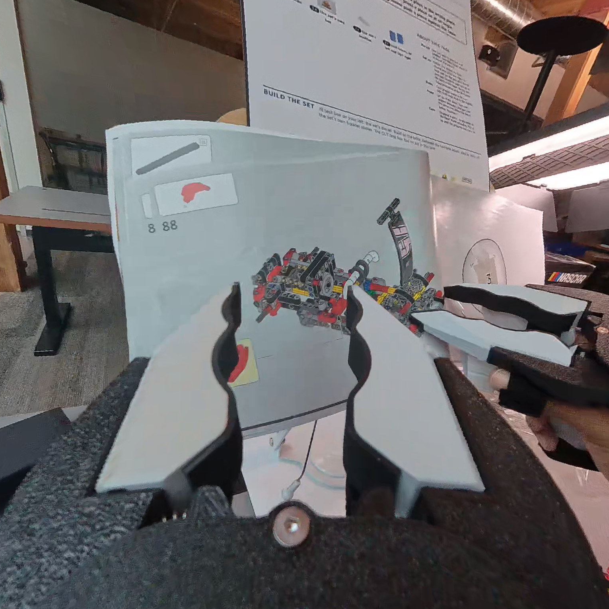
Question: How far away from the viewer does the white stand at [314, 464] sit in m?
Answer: 0.374 m

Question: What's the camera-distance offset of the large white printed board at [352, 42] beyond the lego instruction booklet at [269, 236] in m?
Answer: 0.072 m

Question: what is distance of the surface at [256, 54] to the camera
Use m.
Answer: 0.246 m

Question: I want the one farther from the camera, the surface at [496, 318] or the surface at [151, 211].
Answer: The surface at [496, 318]

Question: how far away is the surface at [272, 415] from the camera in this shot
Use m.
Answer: 0.226 m

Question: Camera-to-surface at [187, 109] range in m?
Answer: 3.366 m

